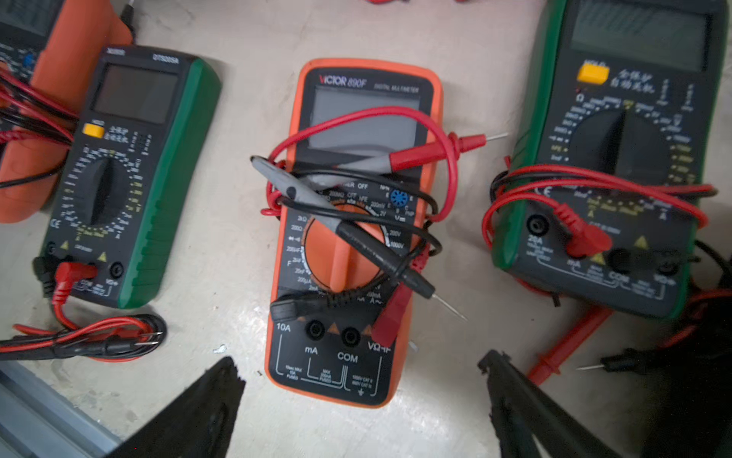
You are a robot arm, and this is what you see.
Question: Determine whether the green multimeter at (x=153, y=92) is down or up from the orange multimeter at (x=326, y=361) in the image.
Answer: up

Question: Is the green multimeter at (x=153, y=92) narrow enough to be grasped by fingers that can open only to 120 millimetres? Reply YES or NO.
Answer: YES

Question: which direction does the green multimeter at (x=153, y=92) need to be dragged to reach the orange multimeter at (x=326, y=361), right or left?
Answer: right

